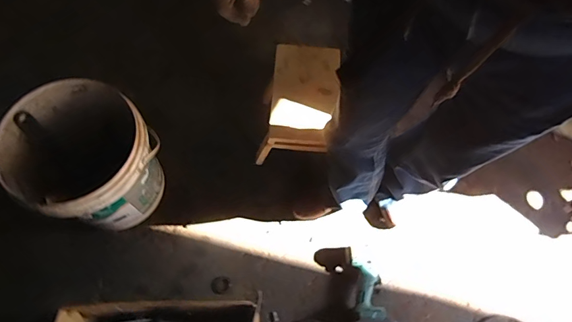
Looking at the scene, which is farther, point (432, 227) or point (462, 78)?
point (432, 227)

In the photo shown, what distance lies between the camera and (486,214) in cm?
114.1

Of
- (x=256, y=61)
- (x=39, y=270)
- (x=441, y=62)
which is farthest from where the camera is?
(x=256, y=61)

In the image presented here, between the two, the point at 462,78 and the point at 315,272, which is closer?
the point at 462,78

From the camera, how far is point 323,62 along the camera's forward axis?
101.6 centimetres

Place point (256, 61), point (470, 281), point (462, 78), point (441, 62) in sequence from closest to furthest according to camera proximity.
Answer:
point (462, 78), point (441, 62), point (470, 281), point (256, 61)

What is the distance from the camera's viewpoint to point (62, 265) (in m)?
0.992

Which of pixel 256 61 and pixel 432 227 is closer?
pixel 432 227

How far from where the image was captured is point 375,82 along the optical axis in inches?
22.79

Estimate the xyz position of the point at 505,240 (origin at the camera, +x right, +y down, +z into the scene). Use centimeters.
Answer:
(65.3, 23.7, 113.2)

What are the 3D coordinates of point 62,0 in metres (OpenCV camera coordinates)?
(-0.821, -0.586, 1.348)

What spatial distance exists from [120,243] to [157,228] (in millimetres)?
111

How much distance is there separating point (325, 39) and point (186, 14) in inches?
18.97

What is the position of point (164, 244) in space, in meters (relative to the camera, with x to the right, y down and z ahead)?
(-0.340, 0.232, 1.037)

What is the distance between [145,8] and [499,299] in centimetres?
131.0

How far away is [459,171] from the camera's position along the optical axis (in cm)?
68.3

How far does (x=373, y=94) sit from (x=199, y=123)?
2.576ft

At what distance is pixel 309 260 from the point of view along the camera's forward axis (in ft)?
3.490

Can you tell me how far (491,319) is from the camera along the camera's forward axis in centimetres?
103.4

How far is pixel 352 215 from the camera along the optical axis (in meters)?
1.077

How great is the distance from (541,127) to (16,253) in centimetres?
121.2

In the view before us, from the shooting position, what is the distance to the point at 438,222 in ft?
3.657

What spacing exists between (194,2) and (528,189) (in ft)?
3.919
